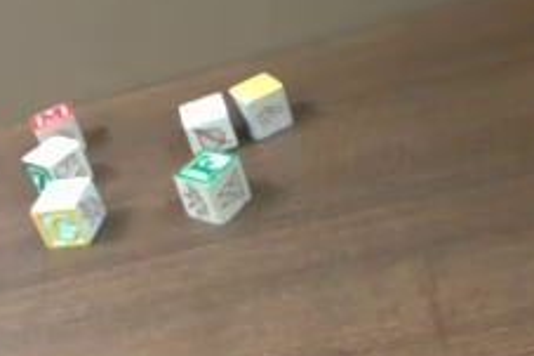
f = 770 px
To fit around the bird-picture cube at <208, 180>, the fingers should spread 3.9 centimeters.
